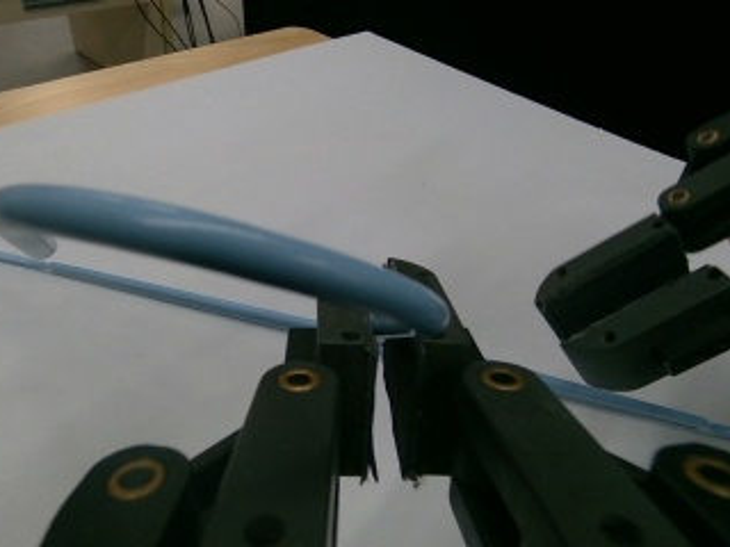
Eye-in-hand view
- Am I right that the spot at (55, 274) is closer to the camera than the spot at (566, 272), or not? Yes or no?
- No.
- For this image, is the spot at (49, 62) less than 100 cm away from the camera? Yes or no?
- No.
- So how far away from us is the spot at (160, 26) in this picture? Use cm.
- 140.4 cm.
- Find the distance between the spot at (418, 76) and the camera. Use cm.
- 48.2 cm.
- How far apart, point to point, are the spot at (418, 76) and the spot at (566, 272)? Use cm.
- 38.3 cm.
